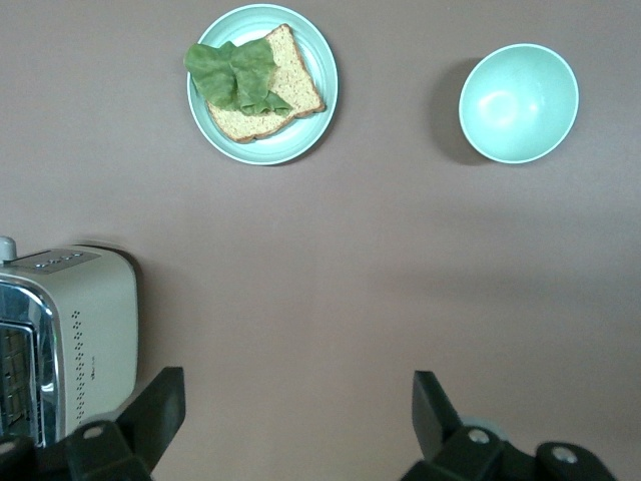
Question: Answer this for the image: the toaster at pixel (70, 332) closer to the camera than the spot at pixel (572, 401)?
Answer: yes

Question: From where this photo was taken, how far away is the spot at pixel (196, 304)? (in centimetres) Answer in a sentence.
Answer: The spot at pixel (196, 304) lies at roughly 59.1 cm from the camera.

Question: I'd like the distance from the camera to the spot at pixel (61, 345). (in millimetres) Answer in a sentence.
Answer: Seen from the camera, the spot at pixel (61, 345) lies at a depth of 428 mm.

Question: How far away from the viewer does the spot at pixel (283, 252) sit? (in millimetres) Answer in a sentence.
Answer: The camera sees the spot at pixel (283, 252) at a depth of 564 mm.

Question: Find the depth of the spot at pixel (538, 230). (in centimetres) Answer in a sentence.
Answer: The distance between the lens and the spot at pixel (538, 230) is 52.6 cm.

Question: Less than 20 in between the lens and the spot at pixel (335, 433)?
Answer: no

